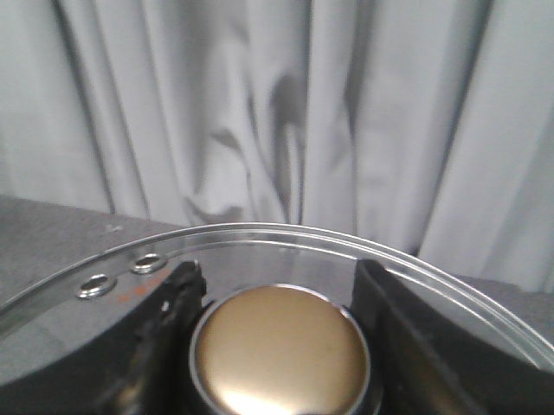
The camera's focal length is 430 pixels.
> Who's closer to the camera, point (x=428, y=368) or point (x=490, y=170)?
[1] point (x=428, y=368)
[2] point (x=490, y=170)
[1] point (x=428, y=368)
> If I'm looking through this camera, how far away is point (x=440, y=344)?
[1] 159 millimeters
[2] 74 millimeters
[2] 74 millimeters
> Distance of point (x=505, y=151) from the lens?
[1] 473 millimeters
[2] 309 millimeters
[1] 473 millimeters
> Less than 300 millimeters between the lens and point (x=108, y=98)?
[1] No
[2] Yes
[1] No
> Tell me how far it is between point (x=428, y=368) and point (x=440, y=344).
5 millimeters
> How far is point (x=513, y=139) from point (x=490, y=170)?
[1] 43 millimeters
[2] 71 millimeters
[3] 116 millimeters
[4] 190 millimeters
[1] 43 millimeters
